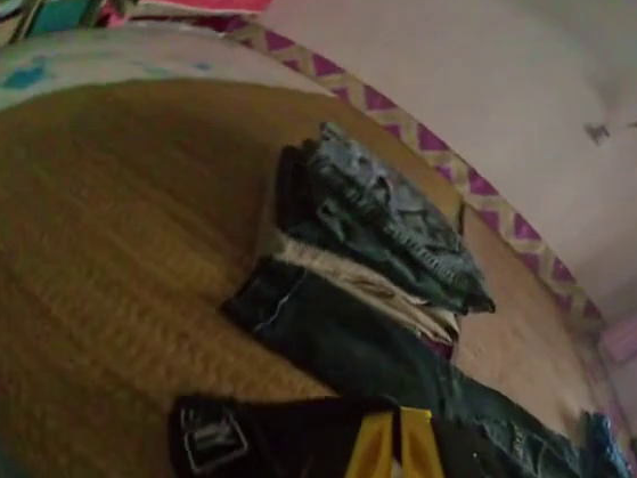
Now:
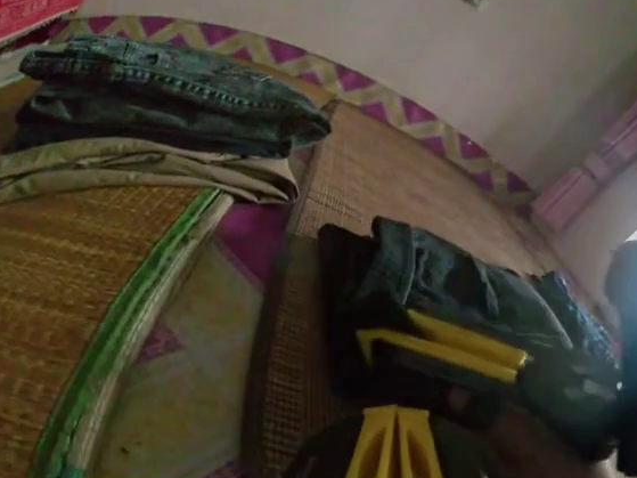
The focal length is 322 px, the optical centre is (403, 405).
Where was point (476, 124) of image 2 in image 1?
[572, 251]
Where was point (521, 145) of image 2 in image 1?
[605, 277]
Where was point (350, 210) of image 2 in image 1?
[476, 348]
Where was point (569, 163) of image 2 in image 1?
out of view
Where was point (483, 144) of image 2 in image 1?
[573, 270]
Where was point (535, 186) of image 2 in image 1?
[607, 316]
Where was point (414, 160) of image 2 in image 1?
[516, 283]
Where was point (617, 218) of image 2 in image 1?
out of view
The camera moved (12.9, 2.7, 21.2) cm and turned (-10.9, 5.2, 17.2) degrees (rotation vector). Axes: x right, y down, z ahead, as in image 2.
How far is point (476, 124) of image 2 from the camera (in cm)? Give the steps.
Same point in image 1: (572, 251)
Lens distortion: too large to triangulate
Depth by eye: about 140.5 cm
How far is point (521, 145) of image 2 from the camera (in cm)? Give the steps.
Same point in image 1: (605, 277)
Lens distortion: too large to triangulate
Depth by eye: about 150.5 cm
